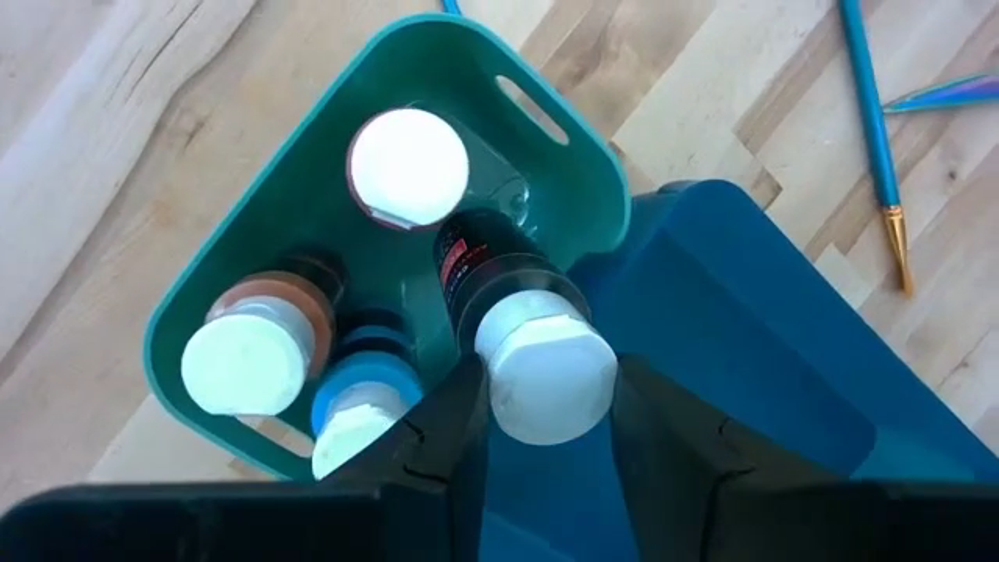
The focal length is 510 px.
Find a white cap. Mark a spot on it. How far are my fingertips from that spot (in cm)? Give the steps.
Where the fingertips would meet: pixel (550, 374), depth ≈ 11.0 cm
White cap: pixel (408, 164), depth ≈ 11.5 cm
Ahead = object depth - fingertip depth = 11.5 - 11.0 = 0.5 cm
Right of the fingertips ≈ -3.2 cm
Down from the fingertips ≈ -4.7 cm
Total distance = sqrt(ahead^2 + right^2 + down^2) = sqrt(0.5^2 + (-3.2)^2 + (-4.7)^2) = 5.7 cm
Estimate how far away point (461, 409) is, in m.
0.08
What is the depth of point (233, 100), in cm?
19.4
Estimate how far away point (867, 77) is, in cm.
24.6
